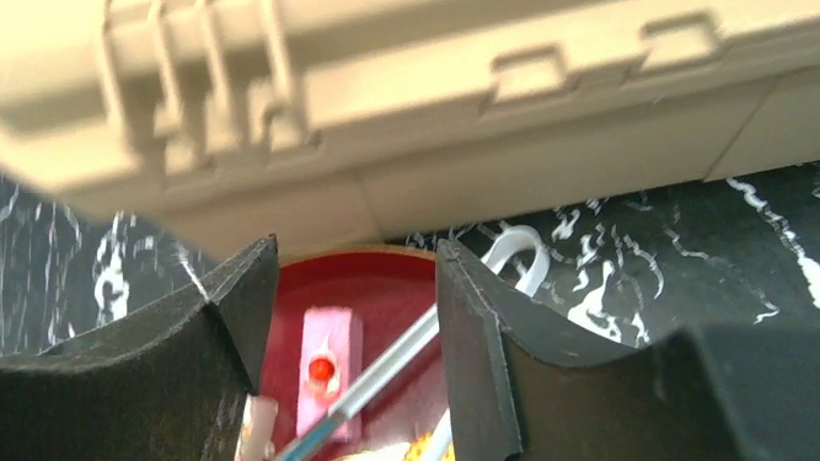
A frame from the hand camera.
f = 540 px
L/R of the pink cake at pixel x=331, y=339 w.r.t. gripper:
Left
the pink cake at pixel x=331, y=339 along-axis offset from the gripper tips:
4 cm
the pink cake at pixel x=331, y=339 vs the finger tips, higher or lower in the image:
Lower
